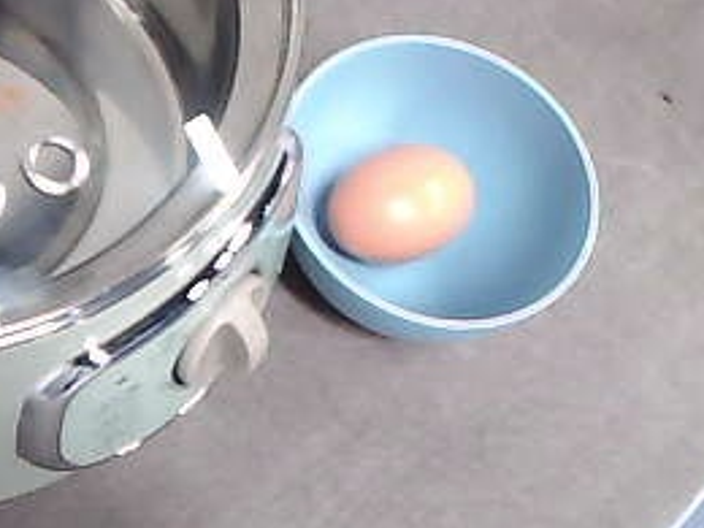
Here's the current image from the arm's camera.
The real width of the egg is roughly 0.056m.
